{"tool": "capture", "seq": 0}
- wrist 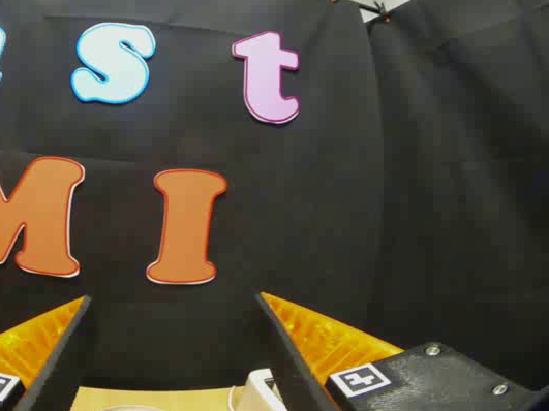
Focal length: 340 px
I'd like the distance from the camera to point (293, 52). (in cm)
Around 81.6 cm.
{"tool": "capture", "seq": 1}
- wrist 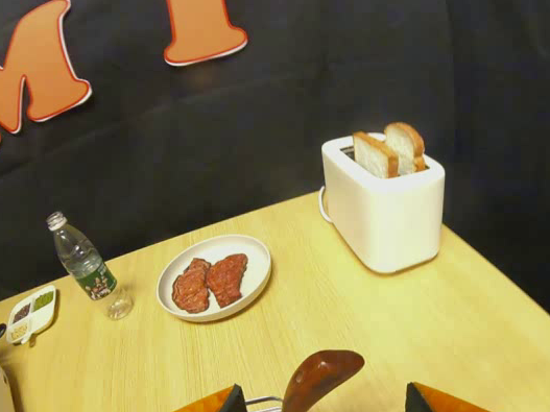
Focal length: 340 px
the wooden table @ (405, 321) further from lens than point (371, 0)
No
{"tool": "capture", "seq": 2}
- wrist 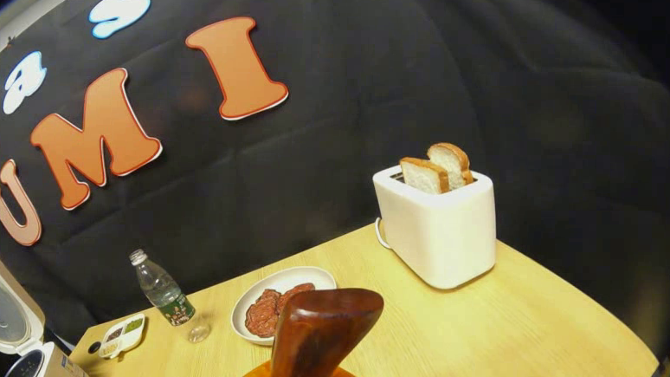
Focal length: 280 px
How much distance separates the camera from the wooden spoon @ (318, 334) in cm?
Close to 6.9 cm.
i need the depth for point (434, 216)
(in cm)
It's about 30.7 cm away.
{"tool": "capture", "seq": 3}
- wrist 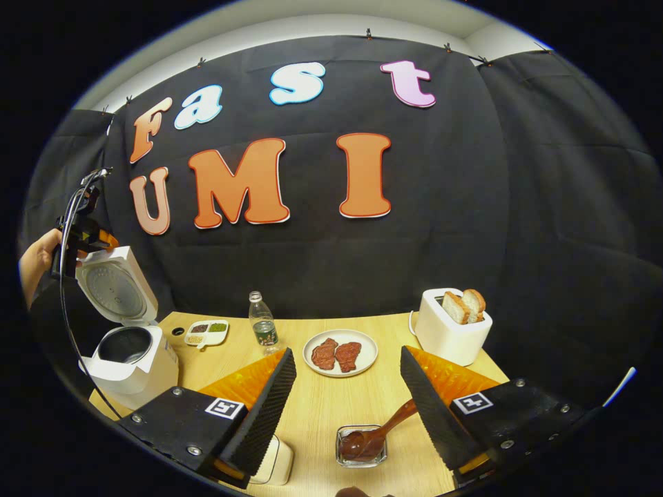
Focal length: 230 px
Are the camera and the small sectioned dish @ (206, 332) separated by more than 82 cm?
No
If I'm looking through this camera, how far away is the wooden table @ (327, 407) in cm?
It's about 33.9 cm away.
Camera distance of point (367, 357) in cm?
Estimated at 48.5 cm.
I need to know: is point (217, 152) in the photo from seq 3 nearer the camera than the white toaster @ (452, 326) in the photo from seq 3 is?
No
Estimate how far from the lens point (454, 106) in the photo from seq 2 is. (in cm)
65.4 cm.
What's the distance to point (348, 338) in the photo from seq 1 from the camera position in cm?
Maybe 34.9 cm.
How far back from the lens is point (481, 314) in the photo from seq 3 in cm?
Its depth is about 36.3 cm.
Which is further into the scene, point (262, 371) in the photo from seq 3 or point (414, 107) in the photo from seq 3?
Point (414, 107) in the photo from seq 3.
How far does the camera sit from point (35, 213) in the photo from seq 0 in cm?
I'd estimate 54.5 cm.
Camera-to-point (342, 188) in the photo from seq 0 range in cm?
It's about 85.8 cm away.
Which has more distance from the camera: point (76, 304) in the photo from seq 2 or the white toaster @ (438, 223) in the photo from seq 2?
Point (76, 304) in the photo from seq 2, I'd say.
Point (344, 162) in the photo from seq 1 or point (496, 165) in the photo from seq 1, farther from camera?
I'd go with point (496, 165) in the photo from seq 1.
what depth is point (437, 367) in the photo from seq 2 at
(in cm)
22.6 cm from the camera.
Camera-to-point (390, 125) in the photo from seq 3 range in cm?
About 56.6 cm from the camera.
